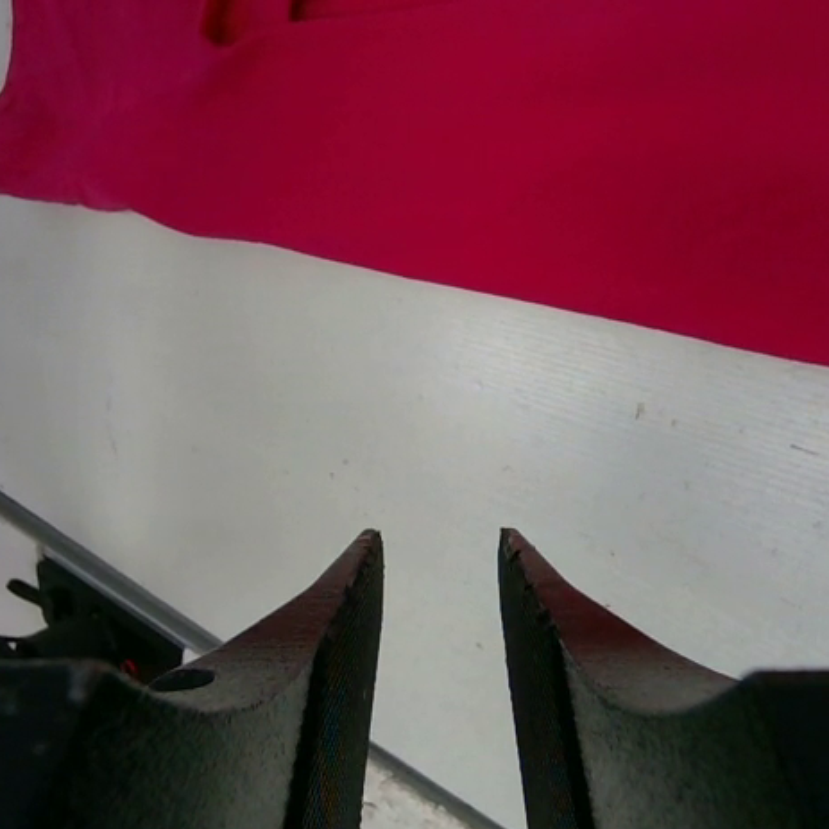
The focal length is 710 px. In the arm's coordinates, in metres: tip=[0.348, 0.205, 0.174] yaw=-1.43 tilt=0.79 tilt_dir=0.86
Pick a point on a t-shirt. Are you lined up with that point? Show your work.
T-shirt: pixel (770, 178)
Where the gripper would land if lowered straight down: (676, 381)
Gap right in the picture ≈ 0.026 m
Gap up in the picture ≈ 0.075 m
Picture right, in the arm's axes = (cos(yaw), sin(yaw)) = (cos(-1.43), sin(-1.43)) = (0.140, -0.990)
Picture up, in the arm's axes = (-sin(yaw), cos(yaw)) = (0.990, 0.140)
Move = gap right · picture right + gap up · picture up = 0.026 · (0.140, -0.990) + 0.075 · (0.990, 0.140) = (0.078, -0.015) m
Goal = tip + move = (0.348, 0.205) + (0.078, -0.015) = (0.426, 0.190) m
Length of the move = √(0.078² + (-0.015)²) = 0.079 m
Lined up (within 0.02 m)? 0.079 ≥ 0.02, so no
